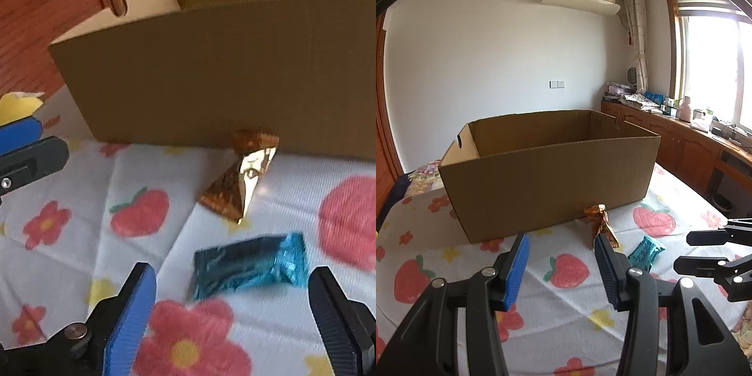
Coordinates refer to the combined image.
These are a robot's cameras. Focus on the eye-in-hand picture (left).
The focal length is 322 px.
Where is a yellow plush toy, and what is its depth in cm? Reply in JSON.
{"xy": [7, 110], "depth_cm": 55.8}
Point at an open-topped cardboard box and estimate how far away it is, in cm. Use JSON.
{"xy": [240, 76], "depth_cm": 19.6}
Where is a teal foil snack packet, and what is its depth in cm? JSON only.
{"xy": [248, 266], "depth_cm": 16.7}
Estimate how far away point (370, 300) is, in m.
0.144
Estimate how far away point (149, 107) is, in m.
0.246
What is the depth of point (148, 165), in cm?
26.3
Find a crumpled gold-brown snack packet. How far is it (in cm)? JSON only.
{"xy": [240, 180], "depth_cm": 20.8}
